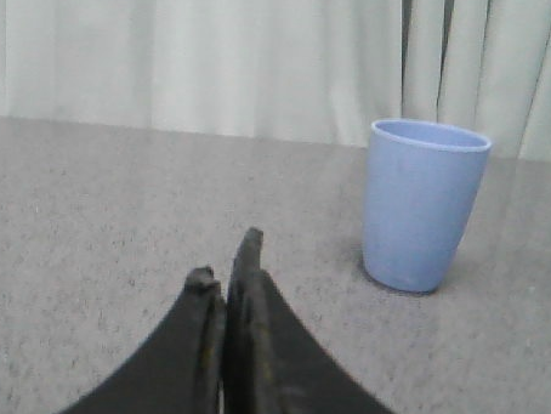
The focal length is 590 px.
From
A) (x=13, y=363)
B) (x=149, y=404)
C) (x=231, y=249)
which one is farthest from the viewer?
(x=231, y=249)

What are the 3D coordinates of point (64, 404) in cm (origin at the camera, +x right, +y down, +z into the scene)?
(-9.5, 8.9, 26.9)

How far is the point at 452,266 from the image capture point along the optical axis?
0.478 meters

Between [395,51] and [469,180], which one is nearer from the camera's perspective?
[469,180]

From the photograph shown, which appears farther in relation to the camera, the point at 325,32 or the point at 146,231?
the point at 325,32

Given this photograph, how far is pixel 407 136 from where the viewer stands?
1.458 feet

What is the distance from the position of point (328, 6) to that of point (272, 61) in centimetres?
9.7

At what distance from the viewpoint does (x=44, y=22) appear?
2.313ft

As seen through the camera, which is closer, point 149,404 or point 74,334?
point 149,404

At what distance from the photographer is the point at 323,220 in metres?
0.539

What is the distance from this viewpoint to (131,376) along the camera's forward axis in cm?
7.6

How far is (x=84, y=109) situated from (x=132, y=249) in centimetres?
38.8

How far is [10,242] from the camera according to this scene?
0.417 meters

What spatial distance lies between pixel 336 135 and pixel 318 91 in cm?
6.7

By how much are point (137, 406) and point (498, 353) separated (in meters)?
0.335

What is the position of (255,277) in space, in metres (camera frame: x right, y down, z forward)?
(-0.004, 0.013, 0.111)

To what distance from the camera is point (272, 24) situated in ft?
2.469

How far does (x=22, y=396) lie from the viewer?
0.271 meters

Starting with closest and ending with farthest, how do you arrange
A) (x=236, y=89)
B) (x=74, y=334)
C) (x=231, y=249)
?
(x=74, y=334), (x=231, y=249), (x=236, y=89)

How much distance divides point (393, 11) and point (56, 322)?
23.32 inches

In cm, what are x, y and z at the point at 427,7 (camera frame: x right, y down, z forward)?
(19.4, -25.4, 76.5)

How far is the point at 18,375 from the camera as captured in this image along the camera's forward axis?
0.283m

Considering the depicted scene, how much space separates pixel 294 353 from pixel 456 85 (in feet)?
2.613
